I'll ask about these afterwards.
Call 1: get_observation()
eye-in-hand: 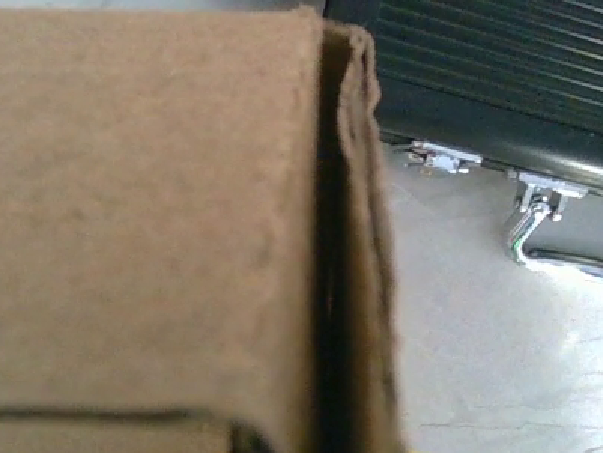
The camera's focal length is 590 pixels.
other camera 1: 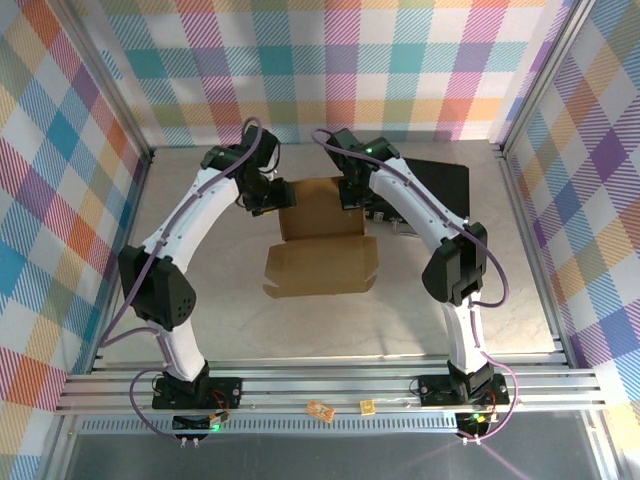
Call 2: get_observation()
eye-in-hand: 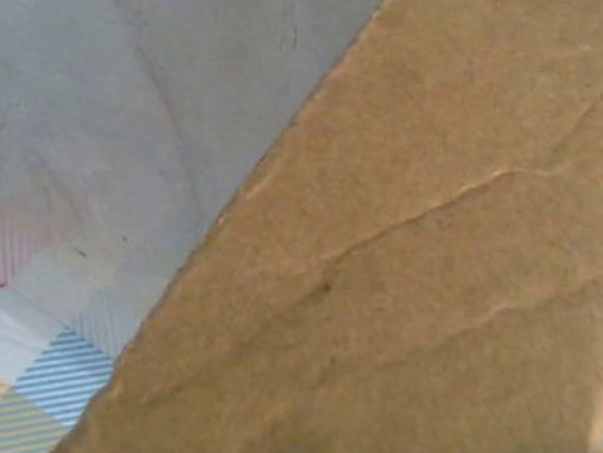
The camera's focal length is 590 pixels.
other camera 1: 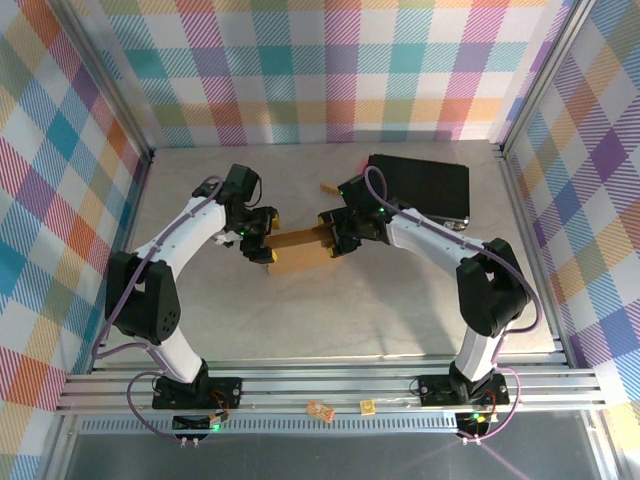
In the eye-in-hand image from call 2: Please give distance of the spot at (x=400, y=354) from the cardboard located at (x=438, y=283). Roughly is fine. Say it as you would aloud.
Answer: nine millimetres
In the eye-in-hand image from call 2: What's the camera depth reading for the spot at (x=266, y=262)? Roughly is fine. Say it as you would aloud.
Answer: sixty-six millimetres
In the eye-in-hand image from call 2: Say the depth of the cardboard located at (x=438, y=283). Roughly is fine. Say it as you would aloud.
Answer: sixty-five millimetres
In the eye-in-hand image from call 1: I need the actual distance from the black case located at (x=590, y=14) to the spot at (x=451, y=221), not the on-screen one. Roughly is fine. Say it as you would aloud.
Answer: one hundred one millimetres
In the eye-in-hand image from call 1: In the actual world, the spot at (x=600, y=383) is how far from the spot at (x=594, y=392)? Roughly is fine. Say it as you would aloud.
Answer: five millimetres
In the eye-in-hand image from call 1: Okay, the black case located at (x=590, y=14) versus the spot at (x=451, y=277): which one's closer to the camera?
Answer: the black case located at (x=590, y=14)
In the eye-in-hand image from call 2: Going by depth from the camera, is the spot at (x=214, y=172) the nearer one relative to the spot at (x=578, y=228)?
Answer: nope
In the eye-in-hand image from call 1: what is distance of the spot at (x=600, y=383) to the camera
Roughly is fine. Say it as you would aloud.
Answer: two hundred seventy-six millimetres
